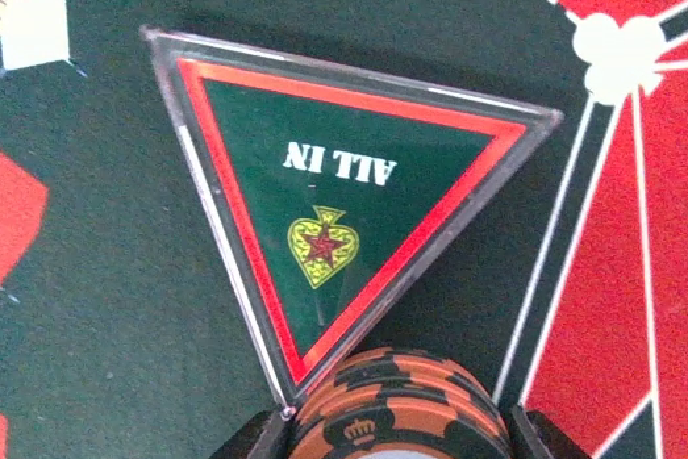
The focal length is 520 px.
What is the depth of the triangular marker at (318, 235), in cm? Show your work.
Actual size ≈ 6.2 cm
Edges: (284, 404), (353, 69)
Apparent size = sqrt((353 - 284)^2 + (404 - 69)^2) = 342 px
Depth = focal length * actual size / apparent size = 520 * 6.2 / 342 = 9.4 cm
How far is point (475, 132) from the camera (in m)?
0.09
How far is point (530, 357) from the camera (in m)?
0.10
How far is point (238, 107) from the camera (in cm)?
8.9
